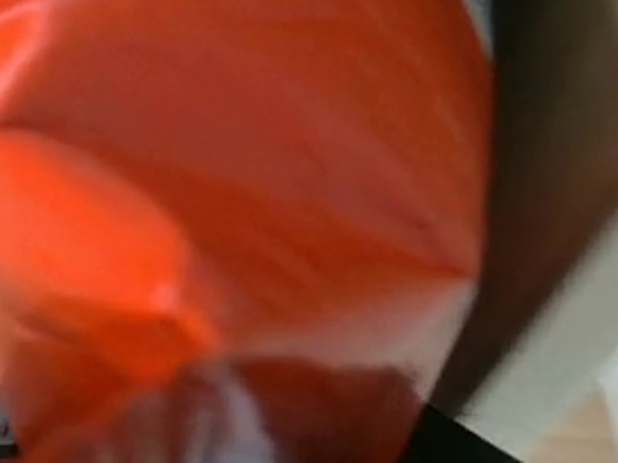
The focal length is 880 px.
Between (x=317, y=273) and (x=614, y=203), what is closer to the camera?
(x=317, y=273)

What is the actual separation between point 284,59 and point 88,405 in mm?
30

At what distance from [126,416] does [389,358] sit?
21mm

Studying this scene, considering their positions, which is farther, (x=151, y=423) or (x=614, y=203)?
(x=614, y=203)

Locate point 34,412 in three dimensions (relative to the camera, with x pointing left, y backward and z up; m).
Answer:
(0.022, -0.069, -0.015)

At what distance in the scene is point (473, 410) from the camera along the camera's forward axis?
0.414 ft

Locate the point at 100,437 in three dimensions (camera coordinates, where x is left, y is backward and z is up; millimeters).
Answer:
(16, -65, -16)

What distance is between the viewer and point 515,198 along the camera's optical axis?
11.7 cm

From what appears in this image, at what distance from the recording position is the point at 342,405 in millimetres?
72

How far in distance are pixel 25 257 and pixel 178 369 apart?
1.4 centimetres

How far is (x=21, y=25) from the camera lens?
0.063m

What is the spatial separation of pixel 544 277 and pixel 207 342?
59mm

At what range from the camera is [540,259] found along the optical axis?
0.110m

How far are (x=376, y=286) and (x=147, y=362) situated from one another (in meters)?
0.018

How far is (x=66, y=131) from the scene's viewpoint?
61 mm

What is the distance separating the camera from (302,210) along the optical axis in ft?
0.215

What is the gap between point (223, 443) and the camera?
0.228 ft

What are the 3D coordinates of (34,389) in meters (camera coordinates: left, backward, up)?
(0.022, -0.067, -0.013)

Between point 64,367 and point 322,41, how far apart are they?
3.1 cm

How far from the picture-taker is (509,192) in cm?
11.8
